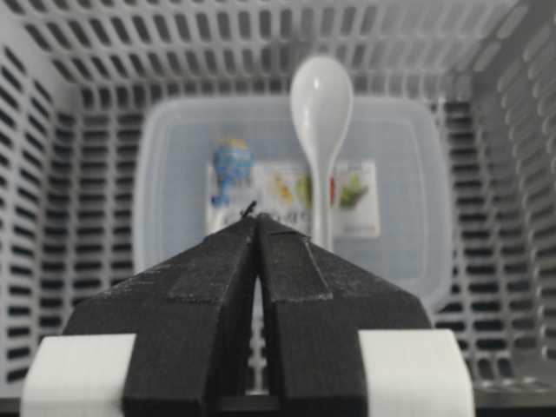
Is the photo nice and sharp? No, it looks rather soft and blurry.
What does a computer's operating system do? It manages the computer's hardware and lets other programs run on it.
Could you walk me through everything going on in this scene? A gray plastic basket with slotted sides holds a translucent plastic container, with a white spoon, a small blue object and a card or packet with colorful pictures seen at it. The black fingers of a gripper reach in from the bottom of the view, with a white block on each side.
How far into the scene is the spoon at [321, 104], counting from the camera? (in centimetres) approximately 37.4 cm
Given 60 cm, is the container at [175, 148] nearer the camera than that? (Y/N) Y
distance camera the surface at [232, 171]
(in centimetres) approximately 35.4 cm
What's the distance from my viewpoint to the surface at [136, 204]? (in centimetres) approximately 37.0 cm
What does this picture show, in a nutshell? It shows a black two-fingered gripper over a gray slotted basket that has a translucent container and a white spoon inside.
